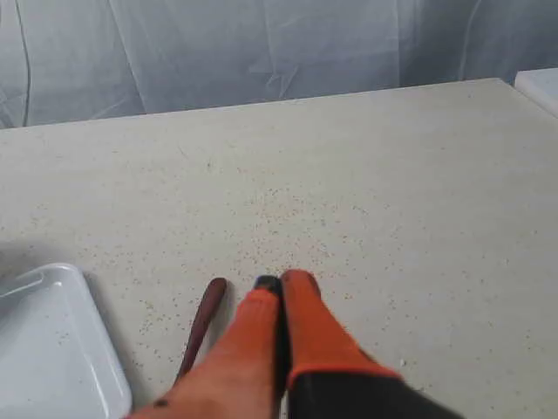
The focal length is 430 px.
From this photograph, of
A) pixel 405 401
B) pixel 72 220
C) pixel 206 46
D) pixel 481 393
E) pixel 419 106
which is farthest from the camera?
pixel 206 46

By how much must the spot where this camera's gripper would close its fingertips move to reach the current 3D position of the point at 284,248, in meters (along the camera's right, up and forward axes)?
(0.005, -0.018, 0.274)

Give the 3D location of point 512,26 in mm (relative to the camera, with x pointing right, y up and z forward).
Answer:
(388, 273, 718)

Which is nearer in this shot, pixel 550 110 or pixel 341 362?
pixel 341 362

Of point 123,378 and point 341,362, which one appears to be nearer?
point 341,362

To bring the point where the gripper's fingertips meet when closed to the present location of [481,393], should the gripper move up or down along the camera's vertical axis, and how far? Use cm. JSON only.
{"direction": "down", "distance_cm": 9.3}

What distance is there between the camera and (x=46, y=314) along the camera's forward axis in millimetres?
352

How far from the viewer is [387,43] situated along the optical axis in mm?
725

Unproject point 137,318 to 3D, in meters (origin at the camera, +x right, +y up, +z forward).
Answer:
(-0.111, -0.100, 0.343)

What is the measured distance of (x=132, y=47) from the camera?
719 millimetres

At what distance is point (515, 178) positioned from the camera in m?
0.451

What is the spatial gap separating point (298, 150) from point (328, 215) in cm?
13.5

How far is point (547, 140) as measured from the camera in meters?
0.506

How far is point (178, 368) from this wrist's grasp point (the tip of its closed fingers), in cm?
21.7

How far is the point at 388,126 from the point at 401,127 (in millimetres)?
17

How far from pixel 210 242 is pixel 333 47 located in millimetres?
458

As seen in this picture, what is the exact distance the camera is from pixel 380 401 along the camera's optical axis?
62 millimetres

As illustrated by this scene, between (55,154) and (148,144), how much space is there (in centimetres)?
12.5

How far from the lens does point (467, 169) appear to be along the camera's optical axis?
18.50 inches

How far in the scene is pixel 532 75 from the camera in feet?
2.034

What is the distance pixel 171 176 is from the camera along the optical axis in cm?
51.4

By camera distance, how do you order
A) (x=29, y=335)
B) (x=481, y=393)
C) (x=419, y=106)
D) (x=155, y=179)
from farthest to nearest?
1. (x=419, y=106)
2. (x=155, y=179)
3. (x=29, y=335)
4. (x=481, y=393)

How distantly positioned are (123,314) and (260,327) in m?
0.295

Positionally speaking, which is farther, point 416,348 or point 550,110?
point 550,110

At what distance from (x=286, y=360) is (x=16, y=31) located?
80.3 cm

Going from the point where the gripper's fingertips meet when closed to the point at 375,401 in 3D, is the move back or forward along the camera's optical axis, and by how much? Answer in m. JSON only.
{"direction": "back", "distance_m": 0.058}

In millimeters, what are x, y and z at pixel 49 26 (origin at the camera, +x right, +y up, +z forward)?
(-371, 268, 705)
